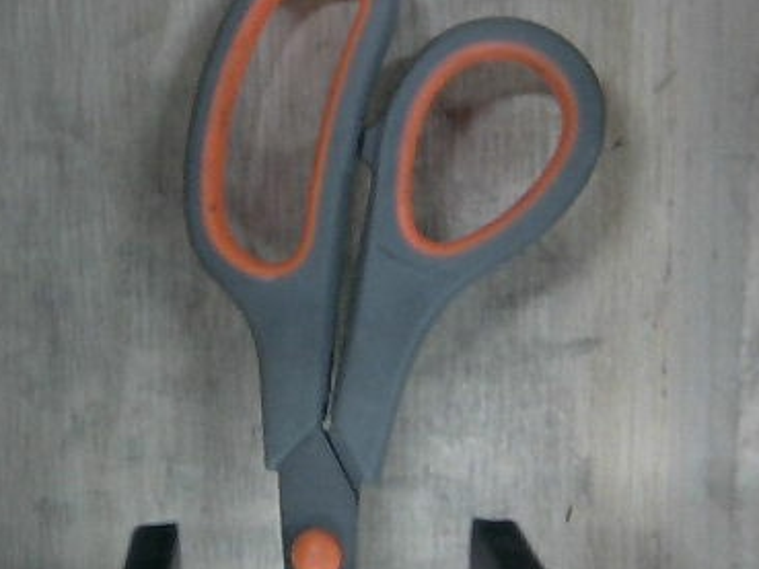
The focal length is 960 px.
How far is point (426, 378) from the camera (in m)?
0.204
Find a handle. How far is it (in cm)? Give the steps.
Location: (282, 296)
Endpoints: (185, 179), (347, 208)
Span in the image = sqrt((347 - 185)**2 + (208 - 179)**2) = 165 px
Physical span ~ 3.4 cm
Depth = focal length * physical span / span in the image = 960 * 3.4 / 165 = 19.8 cm
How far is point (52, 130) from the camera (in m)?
0.201
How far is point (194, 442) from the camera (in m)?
0.209
